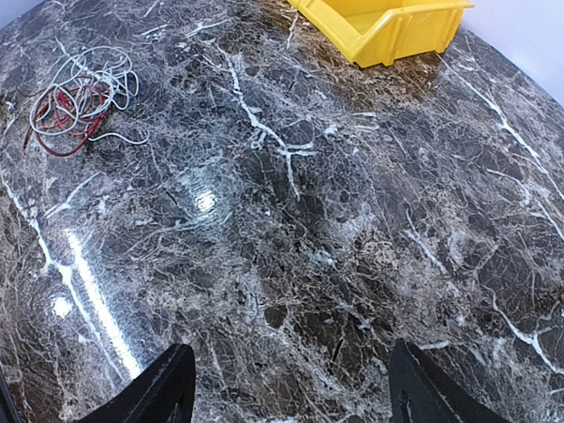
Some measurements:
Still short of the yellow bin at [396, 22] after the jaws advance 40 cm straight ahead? No.
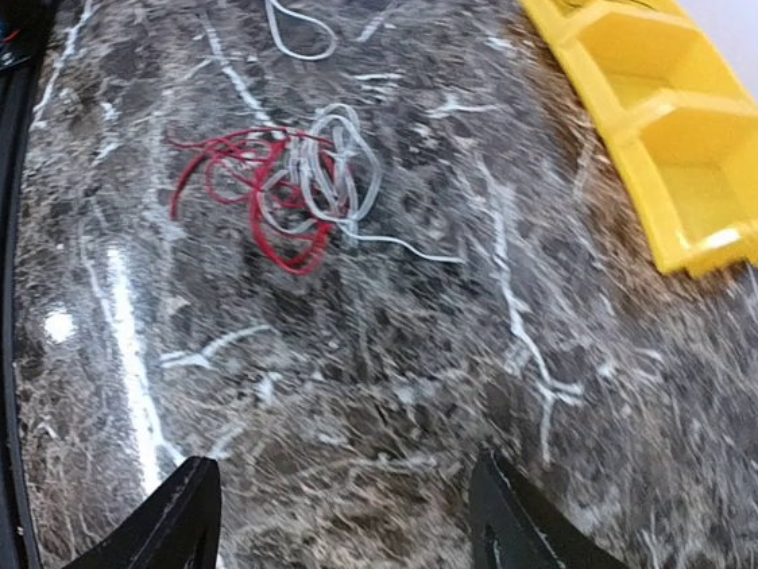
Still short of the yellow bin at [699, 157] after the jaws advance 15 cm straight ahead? Yes.
